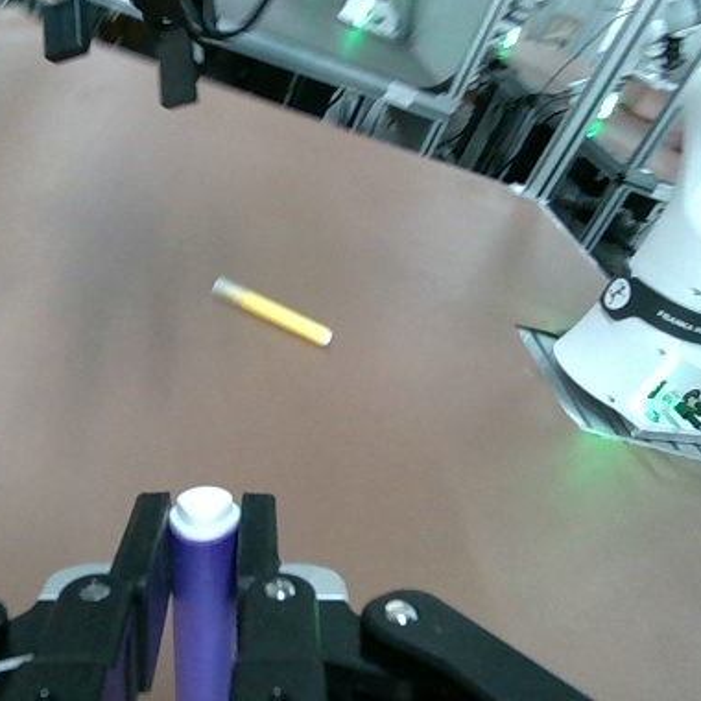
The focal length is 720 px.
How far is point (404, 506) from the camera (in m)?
0.58
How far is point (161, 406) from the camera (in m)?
0.58
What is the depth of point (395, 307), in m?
0.86
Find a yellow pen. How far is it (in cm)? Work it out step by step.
Location: (273, 312)
Endpoints: (213, 283), (331, 341)
Span in the image = sqrt((331 - 213)^2 + (341 - 283)^2) = 131 px
Real span: about 13.7 cm
Depth = focal length * real span / span in the image = 720 * 13.7 / 131 = 75.3 cm
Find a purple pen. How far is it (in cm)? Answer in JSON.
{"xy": [201, 600], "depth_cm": 14.8}
